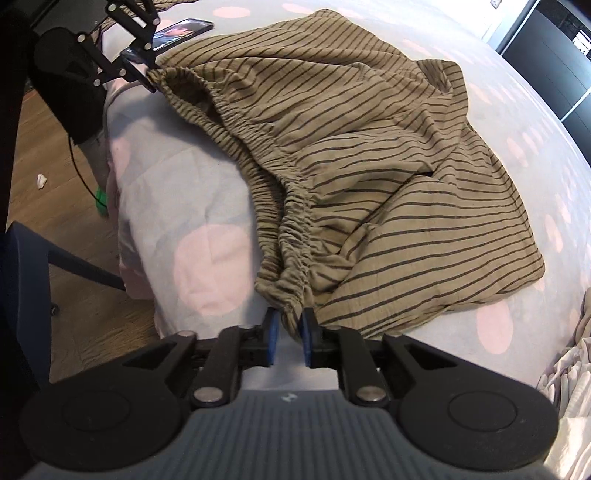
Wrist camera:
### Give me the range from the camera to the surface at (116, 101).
249 millimeters

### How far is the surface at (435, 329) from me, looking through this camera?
202 millimeters

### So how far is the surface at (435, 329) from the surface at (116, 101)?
415 millimeters

